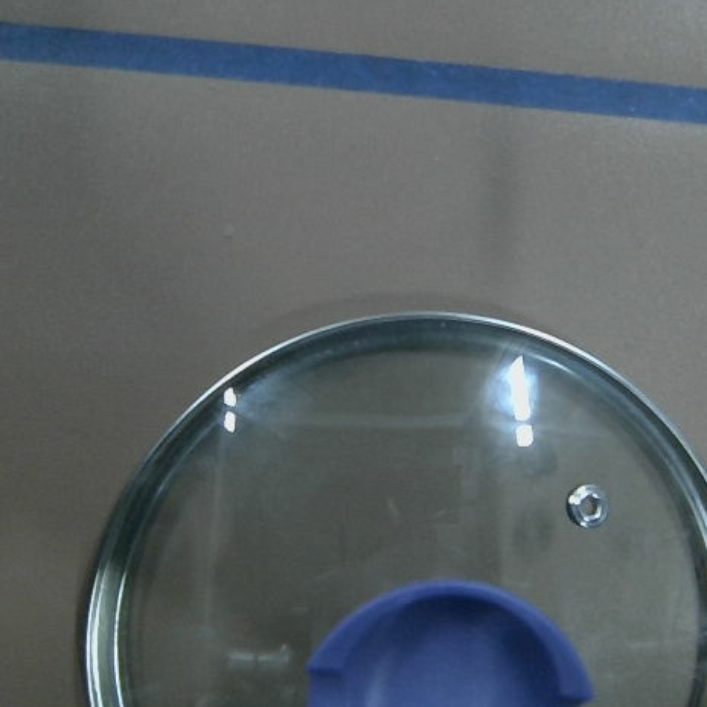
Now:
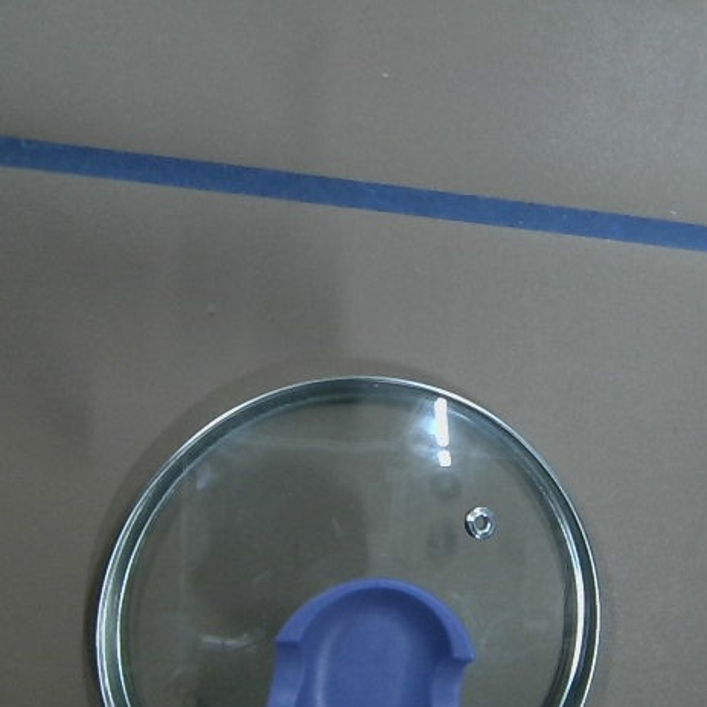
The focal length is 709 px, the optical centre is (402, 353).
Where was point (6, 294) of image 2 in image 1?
out of view
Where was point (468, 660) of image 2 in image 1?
[582, 699]
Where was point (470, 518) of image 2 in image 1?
[573, 501]
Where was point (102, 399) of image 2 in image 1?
[95, 348]
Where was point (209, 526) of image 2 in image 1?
[231, 510]
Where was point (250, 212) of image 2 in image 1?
[276, 104]
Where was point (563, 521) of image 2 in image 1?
[697, 507]
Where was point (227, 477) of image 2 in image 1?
[253, 447]
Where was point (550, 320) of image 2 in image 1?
[674, 238]
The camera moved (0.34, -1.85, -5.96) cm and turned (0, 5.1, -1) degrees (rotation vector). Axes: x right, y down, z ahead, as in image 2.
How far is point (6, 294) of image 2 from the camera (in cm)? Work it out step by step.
Same point in image 1: out of view, so can't triangulate
Estimated depth: about 23.6 cm
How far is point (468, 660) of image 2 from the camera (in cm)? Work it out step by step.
Same point in image 1: (582, 699)
Lens distortion: small
With the camera's turn undone = (582, 699) rotated by (0, -5.1, 1) degrees = (510, 695)
Parallax in x = 510 - 468 = 42 px
Pixels from centre = 510 - 402 = 108 px
Depth = (focal length * move right - pixels from centre * move ahead) / parallax = (709 * 0.34 - 108 * (-5.96)) / 42 = (241.06 - (-643.68)) / 42 = 884.74 / 42 = 21.1 cm
